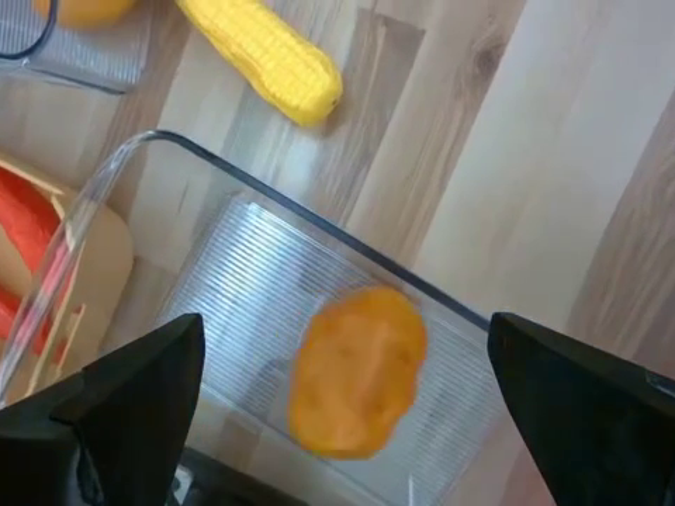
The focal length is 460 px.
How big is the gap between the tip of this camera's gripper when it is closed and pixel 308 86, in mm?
163

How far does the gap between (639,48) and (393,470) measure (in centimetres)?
27.4

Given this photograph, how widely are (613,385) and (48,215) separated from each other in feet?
0.981

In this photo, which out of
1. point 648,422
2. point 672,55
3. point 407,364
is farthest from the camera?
point 672,55

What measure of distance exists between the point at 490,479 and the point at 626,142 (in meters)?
0.207

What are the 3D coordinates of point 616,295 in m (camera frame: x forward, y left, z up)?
(0.263, -0.154, -0.024)

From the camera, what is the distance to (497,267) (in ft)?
0.876

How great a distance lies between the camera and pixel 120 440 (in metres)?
0.066

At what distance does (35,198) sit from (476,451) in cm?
31.1

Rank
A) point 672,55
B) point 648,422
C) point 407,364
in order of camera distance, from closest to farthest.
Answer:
point 648,422 < point 407,364 < point 672,55

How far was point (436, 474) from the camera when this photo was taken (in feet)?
0.915

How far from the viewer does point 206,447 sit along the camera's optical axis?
291 millimetres

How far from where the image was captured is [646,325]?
26.2 cm

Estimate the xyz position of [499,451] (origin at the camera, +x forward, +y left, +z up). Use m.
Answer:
(0.274, -0.096, -0.118)

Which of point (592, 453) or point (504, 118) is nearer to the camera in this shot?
point (592, 453)

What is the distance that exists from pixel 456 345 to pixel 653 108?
6.49 inches

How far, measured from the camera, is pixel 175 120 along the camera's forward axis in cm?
27.6

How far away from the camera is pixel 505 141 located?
26.2 cm

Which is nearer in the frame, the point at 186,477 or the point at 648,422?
the point at 648,422

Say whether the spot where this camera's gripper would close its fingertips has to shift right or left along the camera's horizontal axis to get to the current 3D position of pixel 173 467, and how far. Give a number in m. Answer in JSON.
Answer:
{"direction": "left", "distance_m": 0.035}

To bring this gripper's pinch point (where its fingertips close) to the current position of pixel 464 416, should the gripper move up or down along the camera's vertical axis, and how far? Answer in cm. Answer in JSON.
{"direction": "down", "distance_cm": 7.7}

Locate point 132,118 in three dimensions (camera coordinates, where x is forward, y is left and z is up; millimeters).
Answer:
(278, 129, 85)

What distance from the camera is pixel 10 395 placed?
0.196 m

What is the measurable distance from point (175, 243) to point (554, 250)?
0.225m

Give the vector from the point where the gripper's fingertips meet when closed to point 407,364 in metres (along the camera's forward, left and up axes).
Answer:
(0.109, -0.030, -0.033)

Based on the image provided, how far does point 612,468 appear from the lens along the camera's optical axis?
72mm
